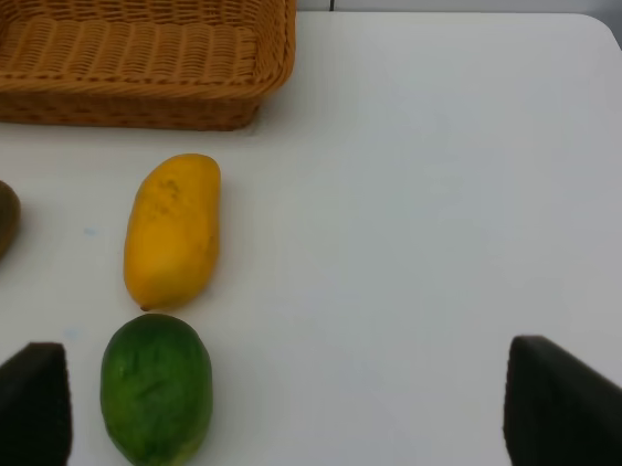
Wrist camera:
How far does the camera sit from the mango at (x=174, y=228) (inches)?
16.0 in
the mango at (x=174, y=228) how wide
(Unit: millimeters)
58 mm
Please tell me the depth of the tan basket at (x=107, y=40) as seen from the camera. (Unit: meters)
0.601 m
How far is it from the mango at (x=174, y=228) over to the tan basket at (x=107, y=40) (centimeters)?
26.7 cm
